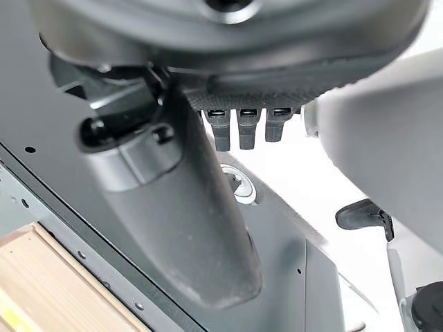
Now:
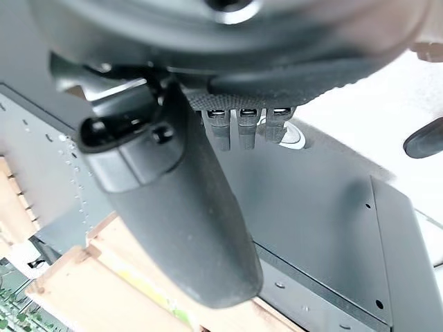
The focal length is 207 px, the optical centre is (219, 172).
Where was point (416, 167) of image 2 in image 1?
[344, 238]
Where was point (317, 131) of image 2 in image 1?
[267, 188]
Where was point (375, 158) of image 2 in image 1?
[312, 223]
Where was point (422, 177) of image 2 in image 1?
[348, 247]
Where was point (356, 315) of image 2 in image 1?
out of view
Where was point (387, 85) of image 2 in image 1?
[328, 163]
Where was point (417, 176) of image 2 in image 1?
[344, 245]
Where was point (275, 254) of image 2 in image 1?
hidden
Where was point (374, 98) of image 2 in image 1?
[317, 171]
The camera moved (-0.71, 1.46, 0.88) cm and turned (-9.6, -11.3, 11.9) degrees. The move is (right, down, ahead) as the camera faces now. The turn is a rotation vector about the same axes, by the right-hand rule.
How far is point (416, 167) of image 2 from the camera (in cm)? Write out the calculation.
Same point in image 1: (344, 238)
Lens distortion: small
Without the rotation = (344, 238) rotated by (9.6, 11.3, -11.9) degrees = (412, 174)
Parallax in y = 174 - 167 = 7 px, too small to triangulate
Depth ≈ 50.4 cm
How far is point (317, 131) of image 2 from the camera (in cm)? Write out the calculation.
Same point in image 1: (267, 188)
Lens distortion: small
Without the rotation = (267, 188) rotated by (9.6, 11.3, -11.9) degrees = (312, 138)
Parallax in y = 138 - 131 = 7 px, too small to triangulate
Depth ≈ 55.5 cm
